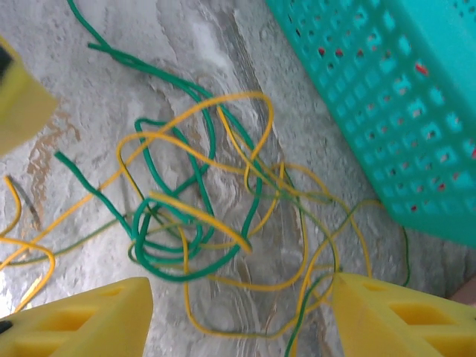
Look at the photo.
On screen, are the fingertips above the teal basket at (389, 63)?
No.
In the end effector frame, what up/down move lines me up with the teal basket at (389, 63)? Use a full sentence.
From the hand camera's perspective, the teal basket is offset from the gripper centerline by 0.065 m up.
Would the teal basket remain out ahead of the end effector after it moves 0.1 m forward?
no
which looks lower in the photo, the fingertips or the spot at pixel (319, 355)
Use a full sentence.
The spot at pixel (319, 355) is lower in the photo.
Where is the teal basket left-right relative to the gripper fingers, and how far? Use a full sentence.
The side-to-side move that centers the gripper on the teal basket is 0.058 m right.
